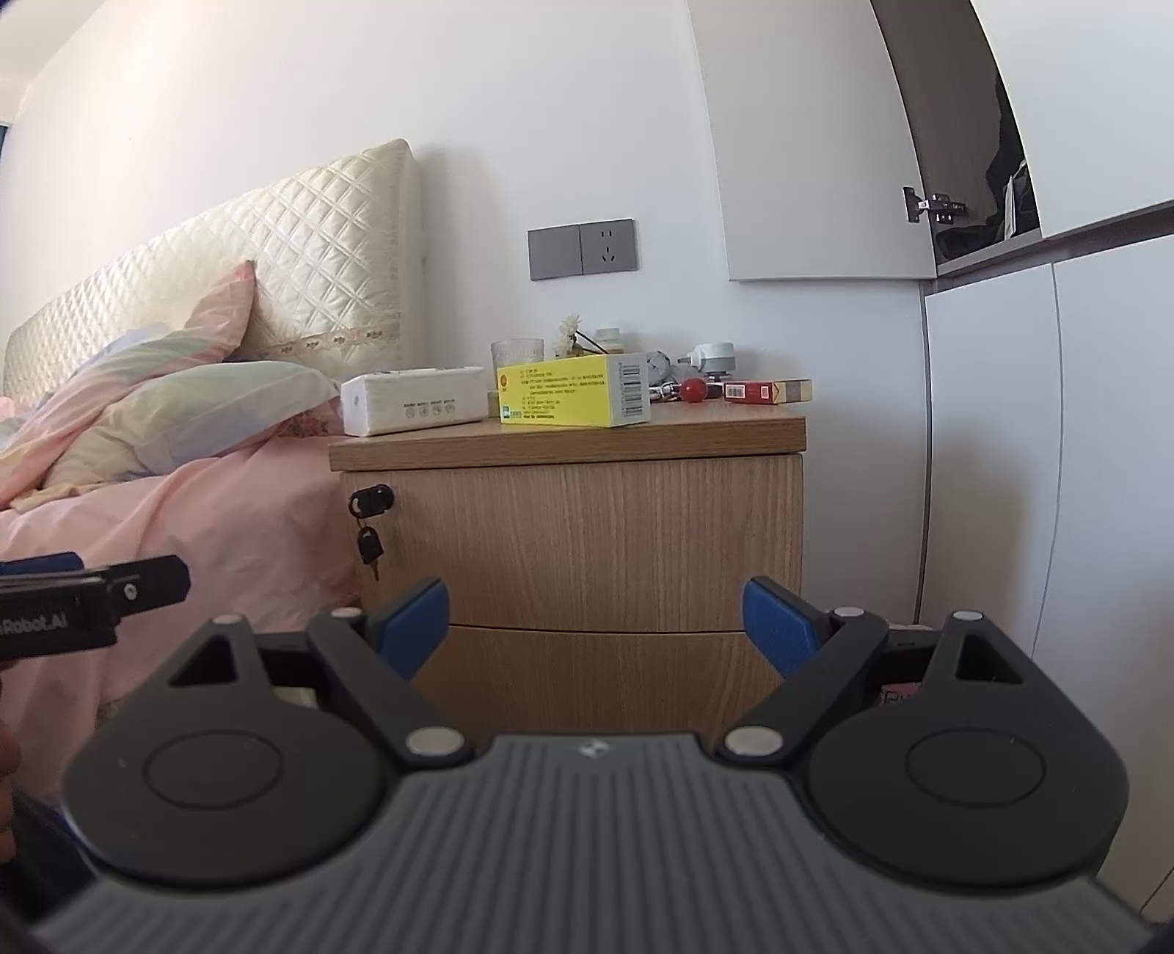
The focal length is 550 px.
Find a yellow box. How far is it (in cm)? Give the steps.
Location: (573, 392)
Endpoints: (571, 357), (576, 427)
Apparent size = sqrt((576 - 571)^2 + (427 - 357)^2) = 70 px
Physical size ≈ 5.3 cm
Depth = focal length * physical size / apparent size = 550 * 5.3 / 70 = 41.6 cm
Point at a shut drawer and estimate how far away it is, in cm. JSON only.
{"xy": [579, 547], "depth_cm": 42.3}
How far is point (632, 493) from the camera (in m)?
0.407
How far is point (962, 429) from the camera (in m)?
0.657
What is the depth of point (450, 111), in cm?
81.5
